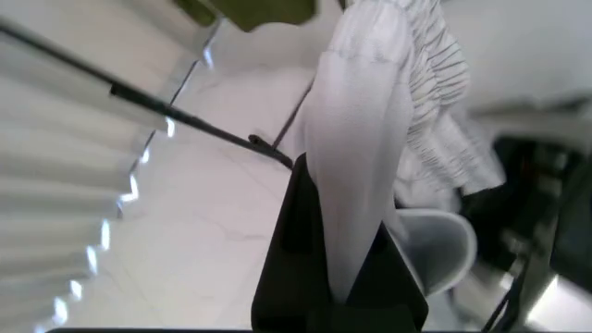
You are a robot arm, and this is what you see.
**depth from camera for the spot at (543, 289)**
28 cm

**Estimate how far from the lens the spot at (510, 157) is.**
72 cm

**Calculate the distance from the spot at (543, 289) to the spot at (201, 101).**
151 cm

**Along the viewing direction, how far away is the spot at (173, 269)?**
141 cm

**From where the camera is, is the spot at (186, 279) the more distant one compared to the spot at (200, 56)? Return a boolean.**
False

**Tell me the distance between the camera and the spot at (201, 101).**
153 cm

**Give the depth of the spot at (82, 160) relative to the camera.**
142 cm

